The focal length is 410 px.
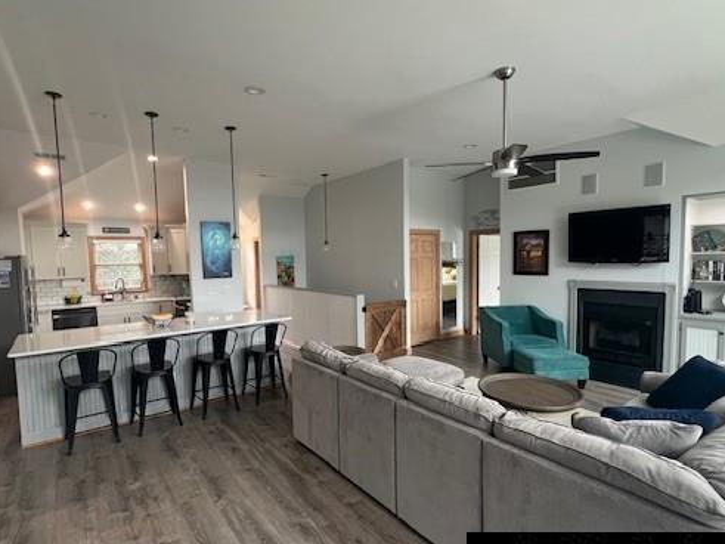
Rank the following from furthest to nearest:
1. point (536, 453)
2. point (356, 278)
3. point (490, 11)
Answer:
point (356, 278), point (490, 11), point (536, 453)

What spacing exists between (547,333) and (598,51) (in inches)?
143

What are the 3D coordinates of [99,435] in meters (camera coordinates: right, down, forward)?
(-2.47, 1.53, 3.72)

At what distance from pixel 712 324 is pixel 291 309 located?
5.70 m

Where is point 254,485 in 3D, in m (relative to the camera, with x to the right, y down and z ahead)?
(-0.76, 1.51, 2.83)

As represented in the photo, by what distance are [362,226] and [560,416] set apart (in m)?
4.19

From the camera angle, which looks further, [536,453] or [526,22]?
[526,22]

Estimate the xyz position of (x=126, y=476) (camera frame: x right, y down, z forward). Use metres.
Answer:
(-1.77, 1.53, 2.97)

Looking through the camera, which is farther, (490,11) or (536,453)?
(490,11)

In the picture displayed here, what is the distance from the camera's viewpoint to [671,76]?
3.42 metres

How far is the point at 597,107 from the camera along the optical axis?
4115 millimetres

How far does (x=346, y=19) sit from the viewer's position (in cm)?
248

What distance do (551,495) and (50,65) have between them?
13.1 ft

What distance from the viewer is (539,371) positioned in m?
4.84

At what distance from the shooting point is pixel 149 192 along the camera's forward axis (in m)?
7.19

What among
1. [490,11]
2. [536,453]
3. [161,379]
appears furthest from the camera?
[161,379]

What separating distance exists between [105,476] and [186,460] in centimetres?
57

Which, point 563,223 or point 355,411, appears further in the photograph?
point 563,223

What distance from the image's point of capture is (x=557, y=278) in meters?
5.80

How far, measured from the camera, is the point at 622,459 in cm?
156

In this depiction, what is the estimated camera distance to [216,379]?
4.74 meters

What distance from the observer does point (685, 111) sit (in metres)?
4.17

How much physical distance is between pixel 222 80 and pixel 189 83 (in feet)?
0.90
